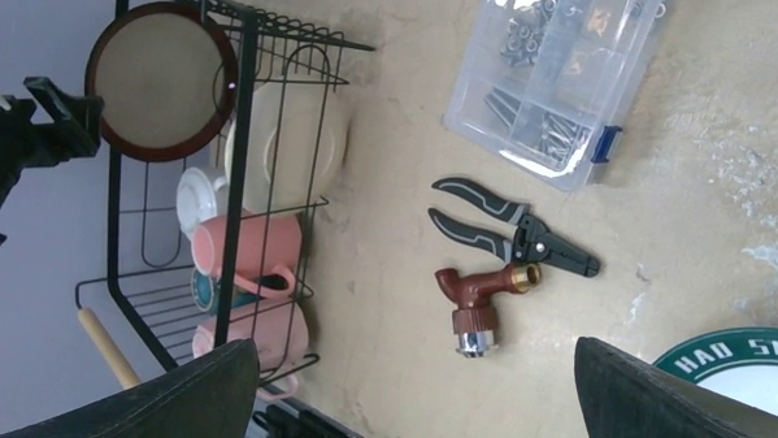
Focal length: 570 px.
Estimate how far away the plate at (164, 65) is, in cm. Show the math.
Real size ≈ 15.8 cm
Edges: (133, 8), (193, 152)
Apparent size = √((193 − 133)² + (152 − 8)²) = 156 px
Distance = focal length × real size / apparent size = 570 × 15.8 / 156 = 57.7 cm
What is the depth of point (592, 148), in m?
0.39
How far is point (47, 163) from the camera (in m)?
0.56
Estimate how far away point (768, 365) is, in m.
0.33
